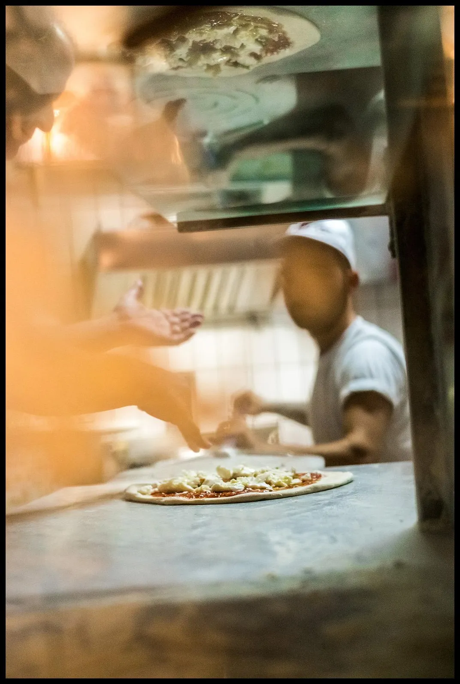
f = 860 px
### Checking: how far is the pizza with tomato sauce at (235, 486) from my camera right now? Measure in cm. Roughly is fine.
The camera is 118 cm from the pizza with tomato sauce at (235, 486).

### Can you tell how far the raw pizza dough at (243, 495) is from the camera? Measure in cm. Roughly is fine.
About 112 cm.

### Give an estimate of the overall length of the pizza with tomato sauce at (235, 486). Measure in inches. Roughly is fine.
12 in.

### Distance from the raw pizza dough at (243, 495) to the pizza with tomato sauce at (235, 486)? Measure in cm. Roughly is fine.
Around 6 cm.

